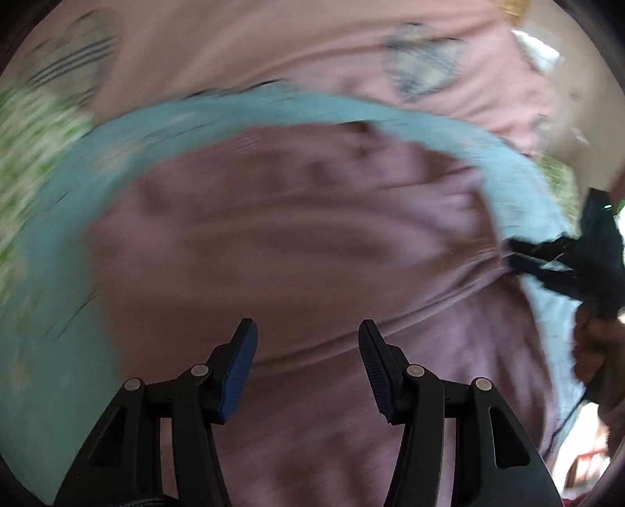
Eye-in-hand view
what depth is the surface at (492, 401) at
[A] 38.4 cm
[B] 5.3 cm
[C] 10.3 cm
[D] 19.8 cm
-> [B] 5.3 cm
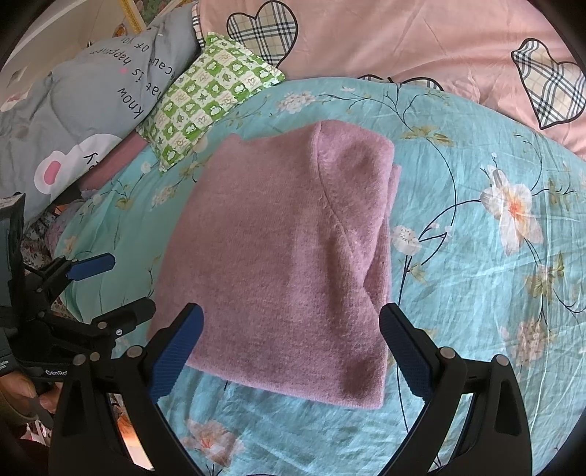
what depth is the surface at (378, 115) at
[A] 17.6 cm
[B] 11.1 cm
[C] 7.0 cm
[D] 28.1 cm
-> [D] 28.1 cm
